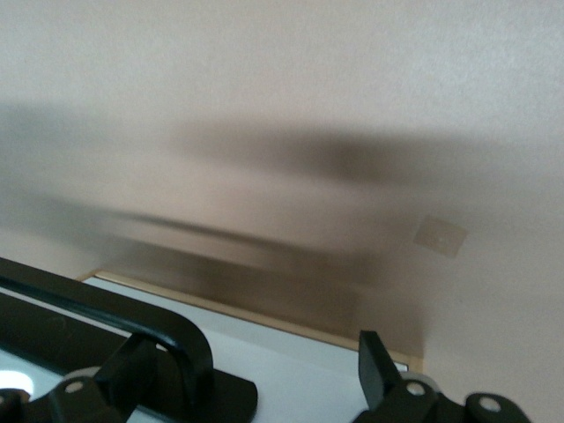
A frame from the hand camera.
**What is the distance between the camera and the handle seen at (x=166, y=331)? (Unit: centimetres) Number only.**
13.8

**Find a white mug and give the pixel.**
not in the image

**What's the camera depth reading for the spot at (x=326, y=138)? (Unit: centimetres) Number only.**
24.1

